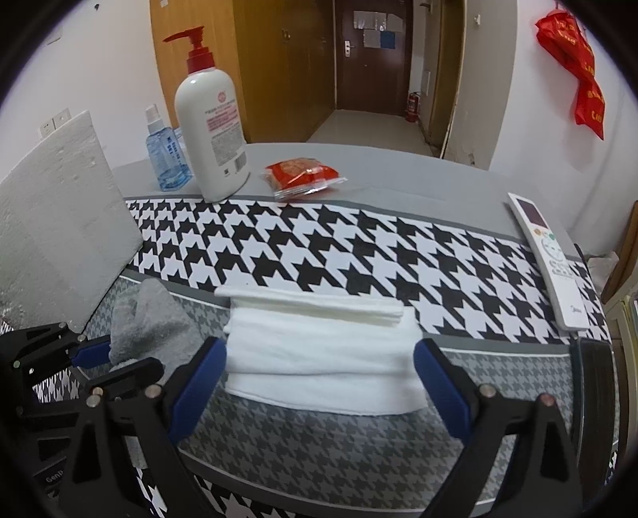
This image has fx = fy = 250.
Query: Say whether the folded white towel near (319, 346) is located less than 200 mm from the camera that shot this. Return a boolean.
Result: true
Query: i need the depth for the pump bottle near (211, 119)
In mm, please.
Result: 184
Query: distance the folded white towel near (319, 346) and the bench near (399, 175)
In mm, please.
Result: 233
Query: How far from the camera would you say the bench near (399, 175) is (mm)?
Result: 272
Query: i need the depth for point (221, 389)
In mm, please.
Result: 128
